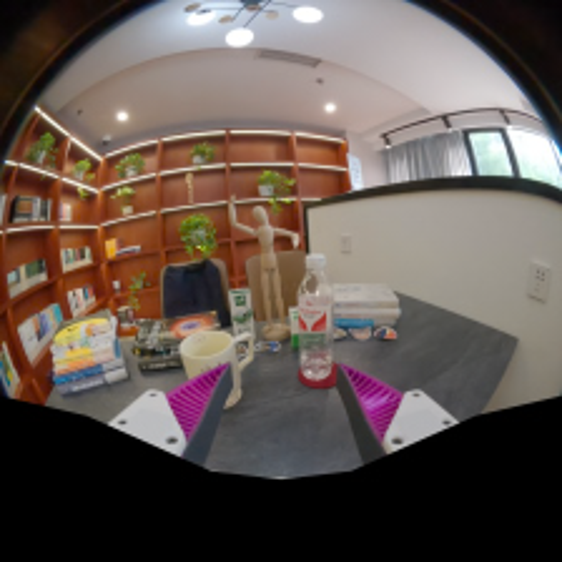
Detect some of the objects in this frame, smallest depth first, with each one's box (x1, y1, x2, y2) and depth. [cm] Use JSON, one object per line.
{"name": "clear plastic bottle", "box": [299, 253, 336, 389], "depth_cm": 34.3}
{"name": "white mug", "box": [178, 331, 253, 409], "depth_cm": 34.7}
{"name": "red coaster", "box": [299, 364, 336, 389], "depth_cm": 36.1}
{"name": "wooden mannequin figure", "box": [228, 196, 299, 341], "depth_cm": 49.4}
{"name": "chair", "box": [161, 258, 231, 326], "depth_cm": 104.1}
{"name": "chair", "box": [246, 251, 306, 321], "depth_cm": 126.4}
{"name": "green potted plant", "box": [115, 153, 146, 178], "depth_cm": 172.7}
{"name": "green potted plant", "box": [110, 186, 135, 216], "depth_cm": 182.1}
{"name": "green potted plant", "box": [191, 143, 216, 166], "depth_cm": 201.6}
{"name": "green potted plant", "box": [178, 213, 218, 258], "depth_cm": 213.6}
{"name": "green potted plant", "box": [128, 271, 151, 311], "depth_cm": 213.9}
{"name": "green potted plant", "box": [258, 171, 296, 213], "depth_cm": 229.6}

